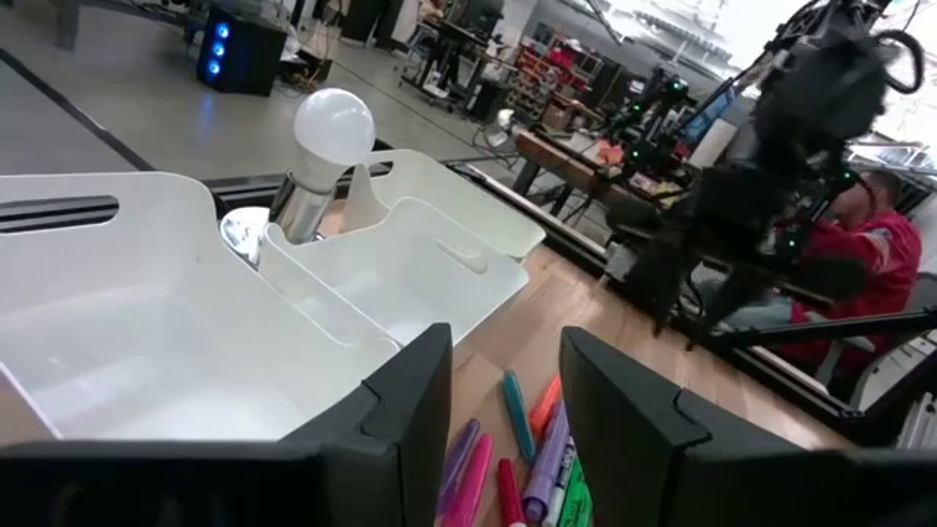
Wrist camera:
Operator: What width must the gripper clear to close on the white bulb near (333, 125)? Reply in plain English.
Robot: The white bulb near (333, 125): about 5.5 centimeters.
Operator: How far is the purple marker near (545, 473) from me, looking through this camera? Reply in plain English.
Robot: 31.8 centimeters or so.
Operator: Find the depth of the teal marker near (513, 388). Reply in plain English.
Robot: 39.4 centimeters.
